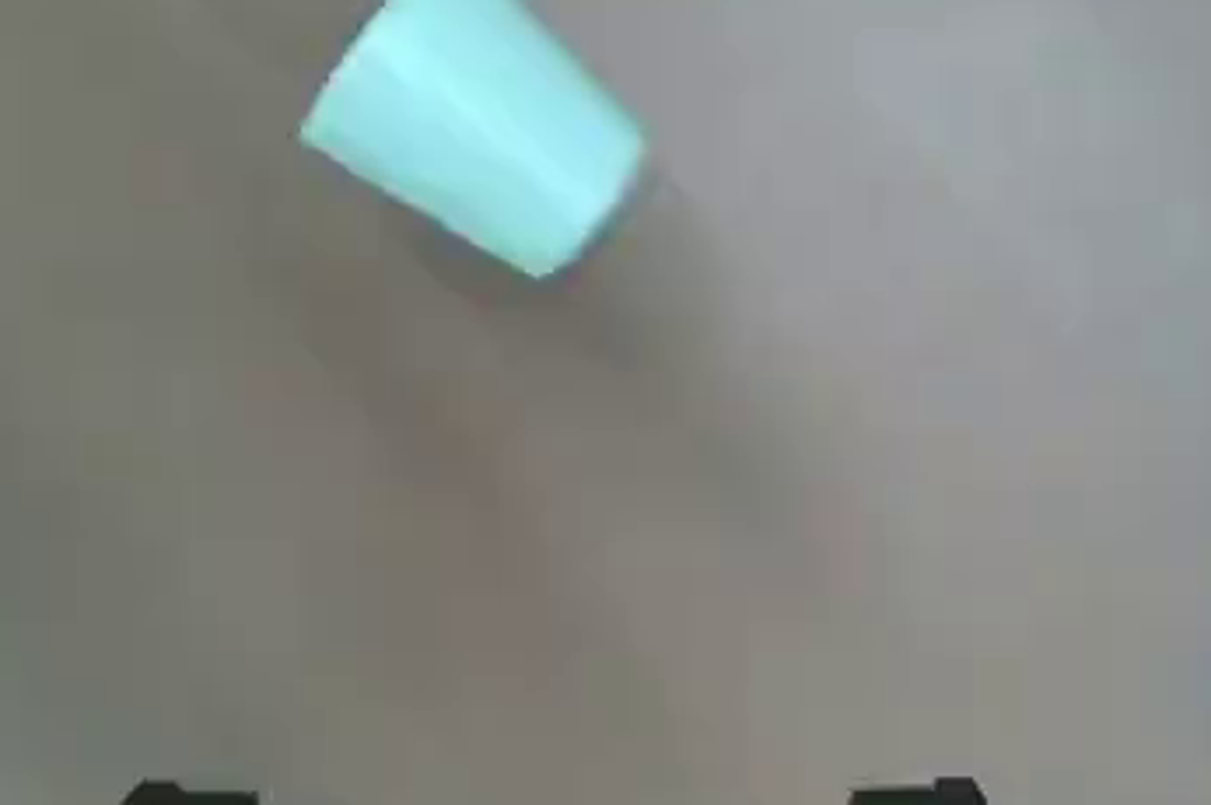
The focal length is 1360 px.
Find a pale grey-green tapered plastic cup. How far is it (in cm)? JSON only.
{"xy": [463, 110], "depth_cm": 37.3}
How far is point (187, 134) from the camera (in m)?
0.446
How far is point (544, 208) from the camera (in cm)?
38.3
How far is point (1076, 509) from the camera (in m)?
0.453
